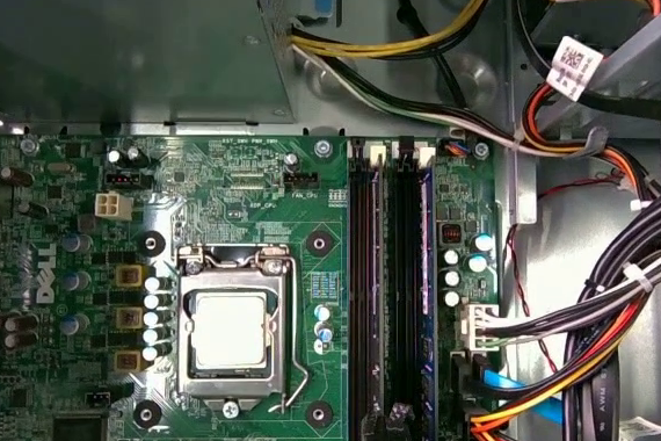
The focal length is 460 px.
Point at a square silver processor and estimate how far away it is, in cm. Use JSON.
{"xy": [233, 342], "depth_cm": 19.8}
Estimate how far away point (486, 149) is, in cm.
21.1
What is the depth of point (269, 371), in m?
0.199
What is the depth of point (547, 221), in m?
0.228
